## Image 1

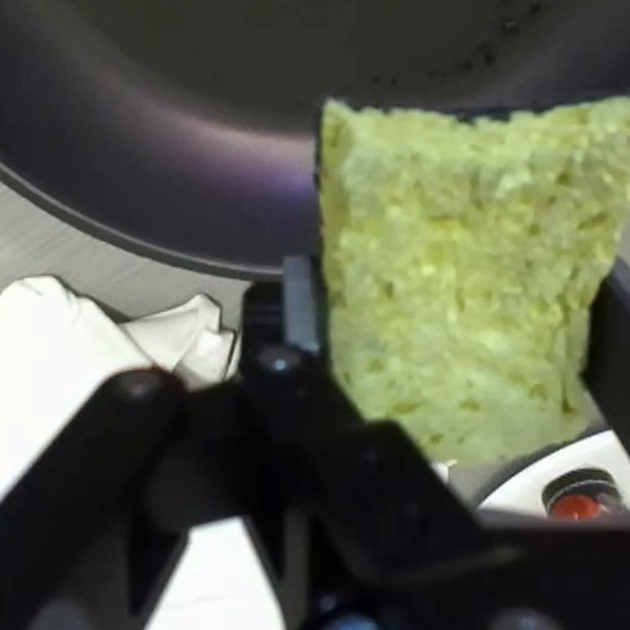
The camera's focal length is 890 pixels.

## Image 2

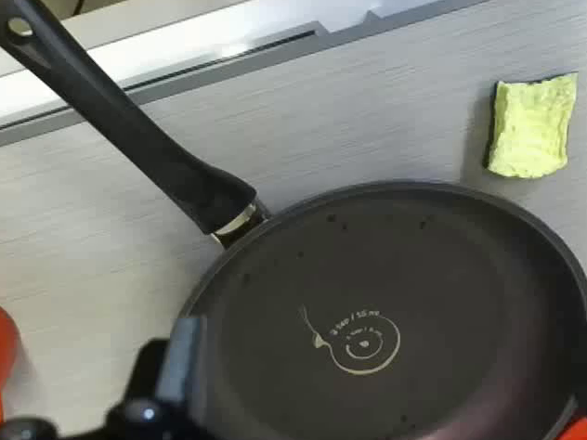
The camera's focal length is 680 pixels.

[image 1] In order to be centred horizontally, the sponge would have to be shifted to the left.
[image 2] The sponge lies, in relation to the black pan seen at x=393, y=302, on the right side of it in the image.
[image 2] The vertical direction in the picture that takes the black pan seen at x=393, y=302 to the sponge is up.
